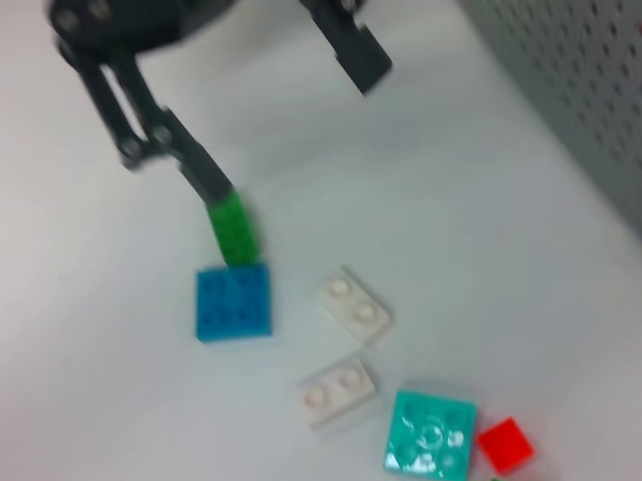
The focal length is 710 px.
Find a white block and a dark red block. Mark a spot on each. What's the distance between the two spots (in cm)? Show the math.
White block: pixel (354, 308), depth ≈ 29.5 cm
Dark red block: pixel (503, 443), depth ≈ 26.5 cm
Offset across the image ≈ 7.3 cm
Depth offset = 29.5 - 26.5 = 3.0 cm
Total distance = √(offset across the image² + depth offset²) = √(7.3² + 3.0²) = 7.9 cm
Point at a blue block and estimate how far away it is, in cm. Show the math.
Position in the image: (232, 294)
Edge pixels: (196, 306), (269, 300)
Apparent size = √((269 - 196)² + (306 - 300)²) = 73 px
Real size ≈ 3.1 cm
Depth = focal length · real size / apparent size = 710 · 3.1 / 73 = 30.2 cm
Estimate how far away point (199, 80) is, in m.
0.36
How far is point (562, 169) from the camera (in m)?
0.31
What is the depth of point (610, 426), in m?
0.27
